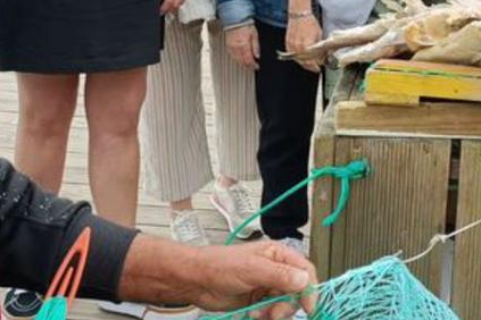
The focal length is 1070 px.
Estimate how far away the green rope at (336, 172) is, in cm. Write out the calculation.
Opposite edges: (246, 239), (359, 160)
Actual span ≈ 20.3 cm
Span in the image = √((359 - 246)² + (239 - 160)²) = 138 px
Depth = focal length · actual span / span in the image = 1070 · 20.3 / 138 = 157.4 cm
